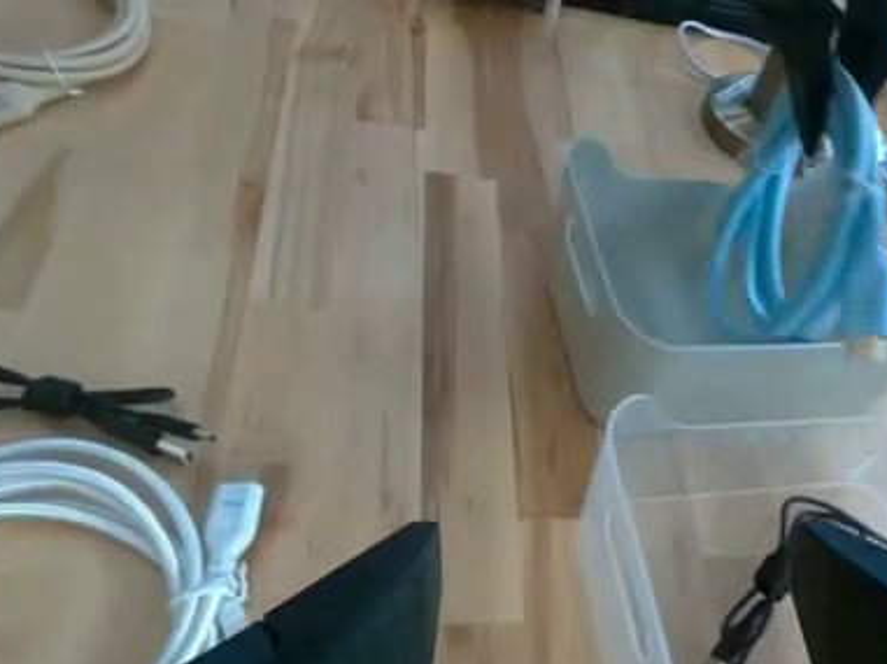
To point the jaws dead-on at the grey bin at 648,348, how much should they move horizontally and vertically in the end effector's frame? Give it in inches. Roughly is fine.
1 inch right and 1 inch down

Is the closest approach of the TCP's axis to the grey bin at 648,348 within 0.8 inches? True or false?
False

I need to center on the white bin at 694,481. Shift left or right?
Right

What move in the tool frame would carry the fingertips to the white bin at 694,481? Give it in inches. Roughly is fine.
2 inches right, 4 inches down and 10 inches forward

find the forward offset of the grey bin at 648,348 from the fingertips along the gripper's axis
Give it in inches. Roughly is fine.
Approx. 8 inches

